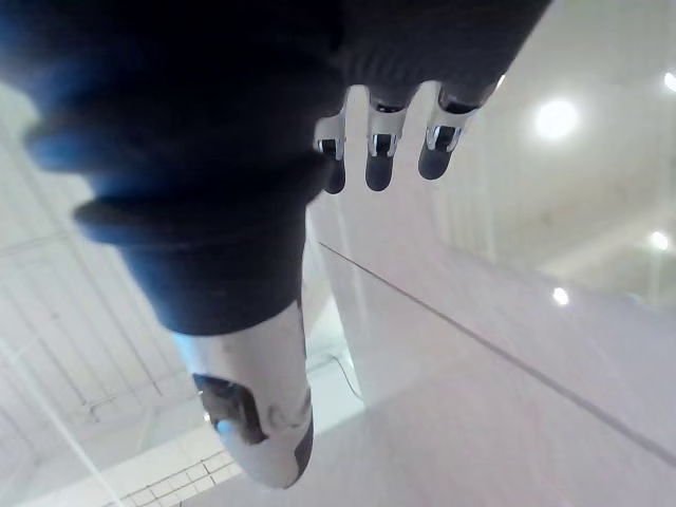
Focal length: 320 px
Need depth of the spot at pixel (641, 68) from the camera. Reply in plain English.

About 0.130 m from the camera.

farther from camera: the spot at pixel (643, 76) or the spot at pixel (634, 284)? Reply in plain English.

I'd go with the spot at pixel (634, 284).

Taking the spot at pixel (524, 36) as the reference, how far behind it is the spot at pixel (607, 284) in depth? Reply in plain English.

It's 0.103 m farther away.

I'm wondering how far the spot at pixel (634, 284) is from the spot at pixel (641, 68). Reply in plain English.

Just about 0.101 m.

